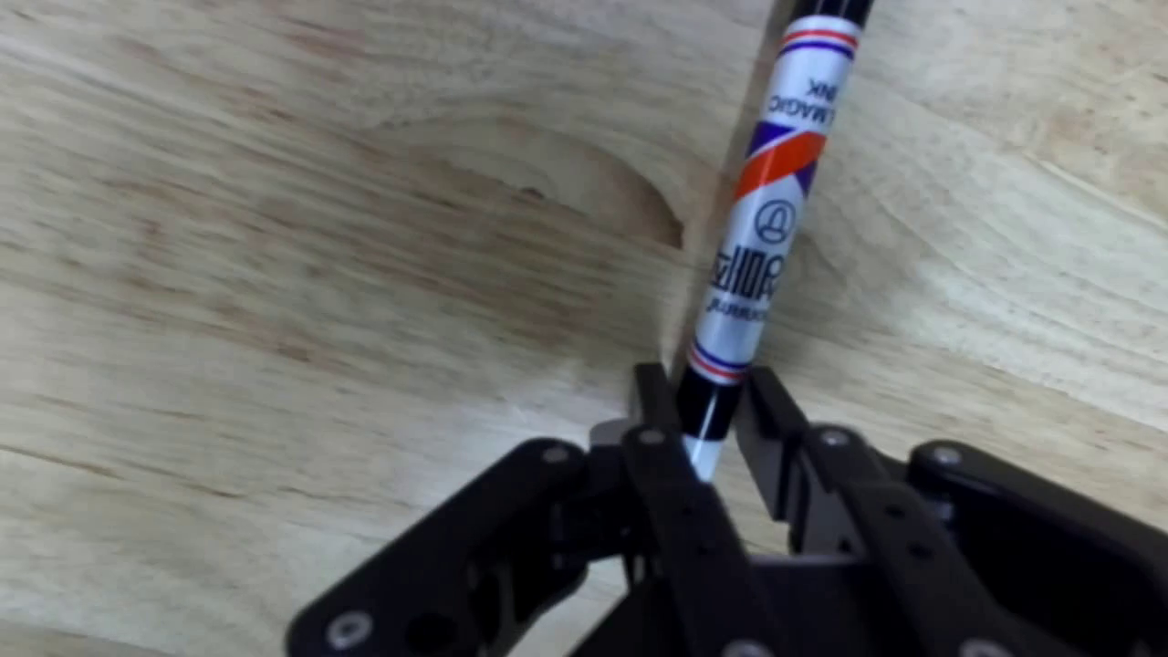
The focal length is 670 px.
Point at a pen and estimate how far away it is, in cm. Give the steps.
Location: (766, 201)
Endpoints: (727, 220), (792, 242)
Span in pixels = sqrt((792 - 727)^2 + (242 - 220)^2) = 69 px
Physical span ≈ 1.5 cm
Depth = focal length * physical span / span in pixels = 670 * 1.5 / 69 = 14.6 cm
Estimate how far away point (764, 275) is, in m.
0.150
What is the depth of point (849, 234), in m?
0.163
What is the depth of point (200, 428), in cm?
16.5
